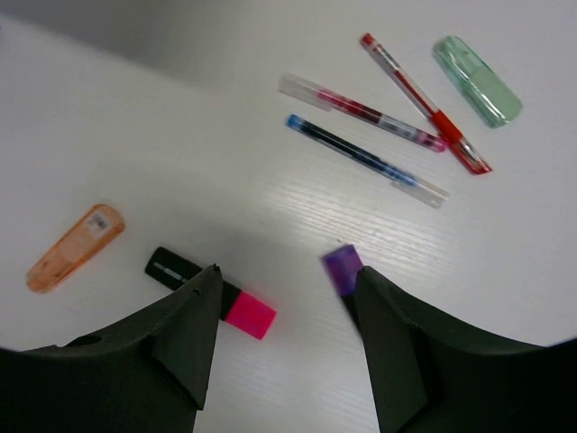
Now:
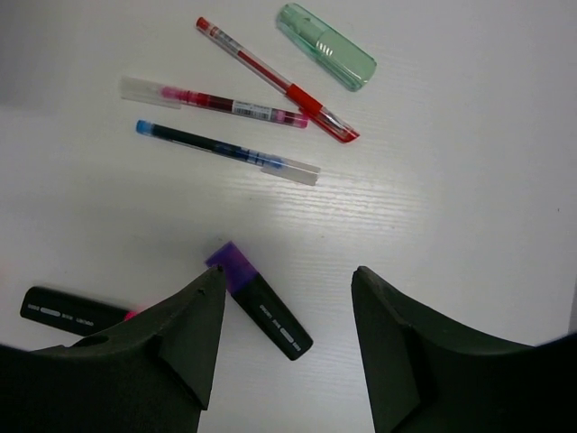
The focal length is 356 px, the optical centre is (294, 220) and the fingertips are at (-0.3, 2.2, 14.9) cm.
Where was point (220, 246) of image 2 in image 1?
[337, 247]
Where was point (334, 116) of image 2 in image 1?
[471, 148]
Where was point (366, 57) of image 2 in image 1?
[514, 98]
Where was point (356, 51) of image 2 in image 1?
[505, 91]
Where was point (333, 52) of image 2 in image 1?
[482, 88]
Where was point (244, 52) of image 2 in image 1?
[401, 73]
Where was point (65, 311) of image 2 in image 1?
[186, 276]
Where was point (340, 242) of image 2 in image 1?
[452, 268]
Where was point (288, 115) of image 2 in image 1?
[429, 137]
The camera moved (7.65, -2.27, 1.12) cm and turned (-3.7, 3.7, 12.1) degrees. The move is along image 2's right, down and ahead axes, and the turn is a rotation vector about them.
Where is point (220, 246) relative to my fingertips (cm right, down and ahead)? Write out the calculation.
Same point in image 1: (337, 247)
Lens distortion: small
Corrected for the turn = (337, 247) rotated by (3.7, -3.7, -12.1) degrees = (316, 217)
Parallax in x = 316 - 220 = 96 px
Pixels from centre = 316 - 294 = 22 px
Depth = (focal length · move right - pixels from centre · move ahead) / parallax = (356 · 7.65 - 22 · 1.12) / 96 = (2723.4 - 24.64) / 96 = 2698.76 / 96 = 28.1 cm
Right of the camera = (x - centre x) · depth / focal length = (220 - 294) · 28.1 / 356 = -5.8 cm
Down from the camera = (y - centre y) · depth / focal length = (246 - 220) · 28.1 / 356 = 2.1 cm
Offset = (right, down, depth) - fingertips = (-5.8, 2.1, 28.1) - (-0.3, 2.2, 14.9) = (-5.5, -0.1, 13.2) cm
If I closed now, would that point be between the fingertips? no
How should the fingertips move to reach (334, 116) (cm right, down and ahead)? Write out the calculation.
Same point in image 1: (471, 148)
Lens distortion: small
Corrected for the turn = (471, 148) rotated by (3.7, -3.7, -12.1) degrees = (425, 93)
Parallax in x = 425 - 334 = 91 px
Pixels from centre = 425 - 294 = 131 px
Depth = (focal length · move right - pixels from centre · move ahead) / parallax = (356 · 7.65 - 131 · 1.12) / 91 = (2723.4 - 146.72) / 91 = 2576.68 / 91 = 28.3 cm
Right of the camera = (x - centre x) · depth / focal length = (334 - 294) · 28.3 / 356 = 3.2 cm
Down from the camera = (y - centre y) · depth / focal length = (116 - 220) · 28.3 / 356 = -8.3 cm
Offset = (right, down, depth) - fingertips = (3.2, -8.3, 28.3) - (-0.3, 2.2, 14.9) = (3.5, -10.5, 13.4) cm
If I closed now, would that point be between the fingertips? no
